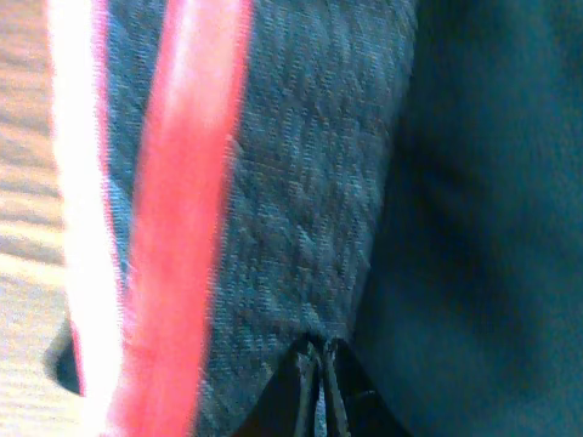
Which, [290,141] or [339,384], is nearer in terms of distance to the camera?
[339,384]

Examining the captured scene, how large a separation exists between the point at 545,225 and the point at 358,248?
0.219 ft

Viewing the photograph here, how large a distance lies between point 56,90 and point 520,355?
184 mm

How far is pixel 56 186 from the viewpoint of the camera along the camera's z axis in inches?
5.39

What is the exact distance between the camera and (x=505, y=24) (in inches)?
4.92

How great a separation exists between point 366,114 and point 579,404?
13.1cm

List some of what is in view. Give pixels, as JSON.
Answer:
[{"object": "grey-and-coral-red elastic waistband", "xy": [191, 208]}]

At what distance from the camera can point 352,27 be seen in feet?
0.409

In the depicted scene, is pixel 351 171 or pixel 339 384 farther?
pixel 351 171

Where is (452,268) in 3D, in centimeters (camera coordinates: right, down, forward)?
(5.8, 1.8, 13.8)

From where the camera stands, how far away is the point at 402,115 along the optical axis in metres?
0.134

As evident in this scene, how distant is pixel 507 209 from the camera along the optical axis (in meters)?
0.133

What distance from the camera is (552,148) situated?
0.424 ft

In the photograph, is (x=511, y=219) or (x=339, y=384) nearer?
(x=339, y=384)

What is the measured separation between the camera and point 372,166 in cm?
13.3

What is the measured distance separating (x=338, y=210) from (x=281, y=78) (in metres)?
0.046

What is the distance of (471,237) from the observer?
0.445 feet

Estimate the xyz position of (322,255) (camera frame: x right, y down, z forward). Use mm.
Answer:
(11, 12, 131)
